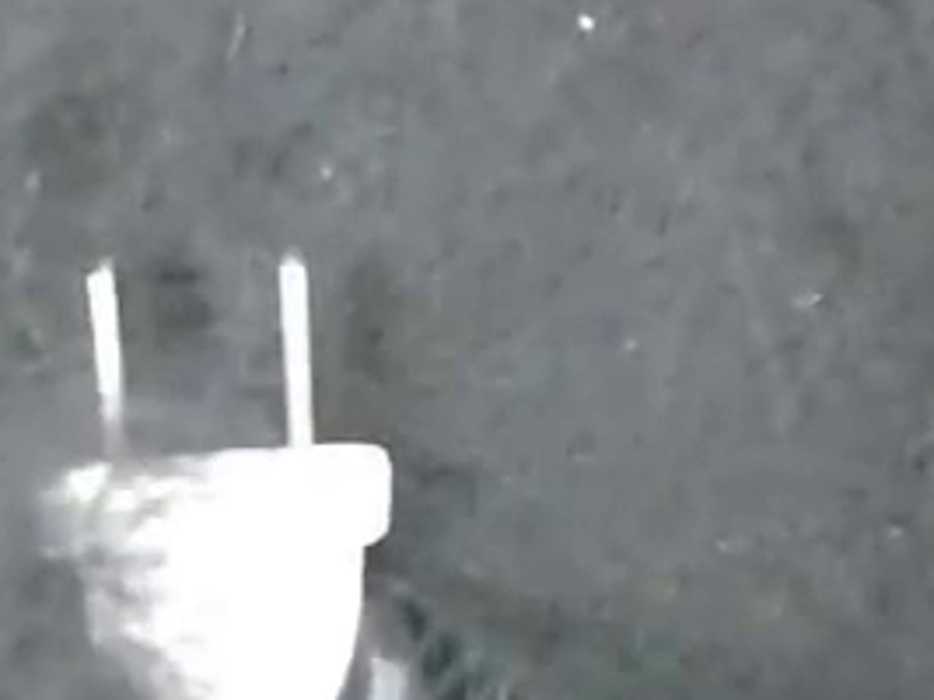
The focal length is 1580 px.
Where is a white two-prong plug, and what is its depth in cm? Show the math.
Location: (222, 558)
Edges: (85, 585), (356, 638)
Apparent size = sqrt((356 - 85)**2 + (638 - 585)**2) = 276 px
True size ~ 2.0 cm
Depth = focal length * true size / apparent size = 1580 * 2.0 / 276 = 11.4 cm
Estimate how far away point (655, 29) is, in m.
0.122
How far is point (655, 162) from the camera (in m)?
0.123
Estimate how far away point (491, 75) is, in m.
0.120
